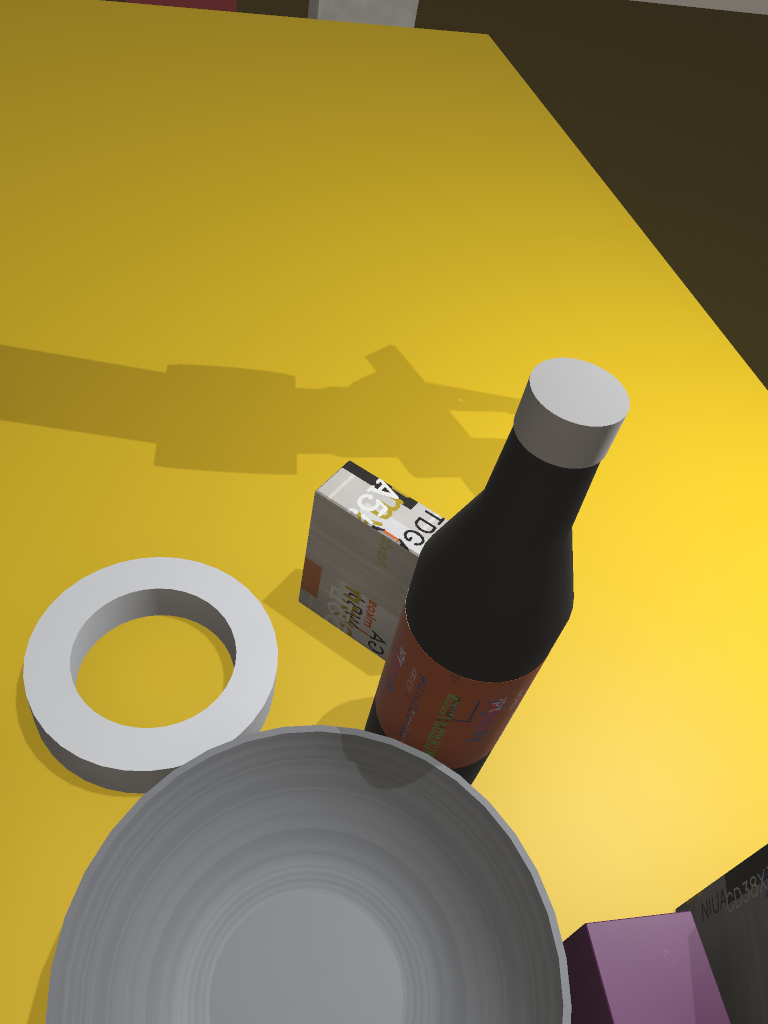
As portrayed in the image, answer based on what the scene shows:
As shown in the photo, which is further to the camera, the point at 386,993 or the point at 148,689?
the point at 148,689

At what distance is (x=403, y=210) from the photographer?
0.754 meters

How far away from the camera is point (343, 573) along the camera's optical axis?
0.415 meters

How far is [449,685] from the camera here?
0.315m

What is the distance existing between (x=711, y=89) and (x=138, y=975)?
4.361m

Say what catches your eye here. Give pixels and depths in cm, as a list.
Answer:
- bottle [498, 575]: 27.8 cm

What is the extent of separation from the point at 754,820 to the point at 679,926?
0.123 meters

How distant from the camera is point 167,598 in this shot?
0.426 metres

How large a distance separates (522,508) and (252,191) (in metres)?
0.572

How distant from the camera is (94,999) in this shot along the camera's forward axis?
292mm

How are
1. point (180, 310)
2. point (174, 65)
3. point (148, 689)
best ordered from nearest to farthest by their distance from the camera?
1. point (148, 689)
2. point (180, 310)
3. point (174, 65)

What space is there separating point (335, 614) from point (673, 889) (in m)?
0.208

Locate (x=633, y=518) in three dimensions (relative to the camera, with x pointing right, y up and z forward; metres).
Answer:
(0.162, -0.004, 0.542)

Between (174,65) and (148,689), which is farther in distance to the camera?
(174,65)

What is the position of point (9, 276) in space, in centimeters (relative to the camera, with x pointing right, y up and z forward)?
(-27.0, 17.0, 60.0)

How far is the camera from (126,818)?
1.032 ft

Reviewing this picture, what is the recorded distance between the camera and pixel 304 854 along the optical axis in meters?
0.361

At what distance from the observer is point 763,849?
320mm
